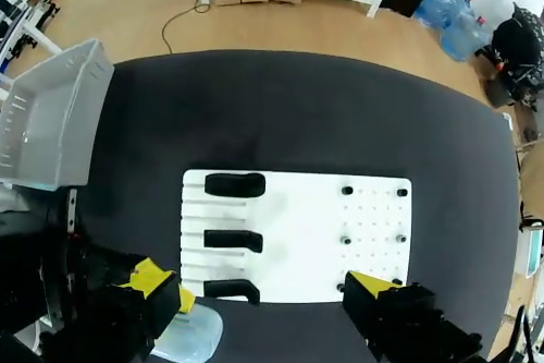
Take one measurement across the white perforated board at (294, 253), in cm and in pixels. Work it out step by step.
Physical span ≈ 15.6 cm
Endpoints: (293, 302), (298, 173)
Span in pixels = √((298 - 293)² + (302 - 173)²) = 129 px
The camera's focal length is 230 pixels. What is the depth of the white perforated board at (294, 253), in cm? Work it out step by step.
Distance from the camera = focal length × physical span / span in pixels = 230 × 15.6 / 129 = 27.8 cm
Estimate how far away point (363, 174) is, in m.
0.28
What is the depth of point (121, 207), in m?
0.28
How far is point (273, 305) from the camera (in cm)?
26.4
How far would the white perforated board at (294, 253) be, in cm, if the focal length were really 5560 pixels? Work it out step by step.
Distance from the camera = focal length × physical span / span in pixels = 5560 × 15.6 / 129 = 672.4 cm
